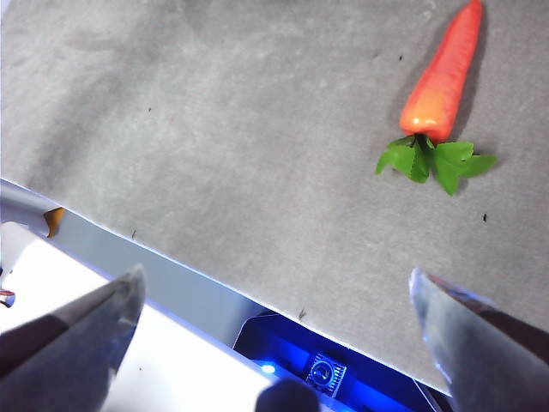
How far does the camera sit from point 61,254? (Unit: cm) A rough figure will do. 49 cm
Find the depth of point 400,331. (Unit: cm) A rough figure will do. 30 cm
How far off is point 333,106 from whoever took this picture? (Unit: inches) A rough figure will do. 15 in
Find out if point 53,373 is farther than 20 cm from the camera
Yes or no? no
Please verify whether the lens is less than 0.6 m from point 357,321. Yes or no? yes
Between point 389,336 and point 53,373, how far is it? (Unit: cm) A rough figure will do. 26 cm
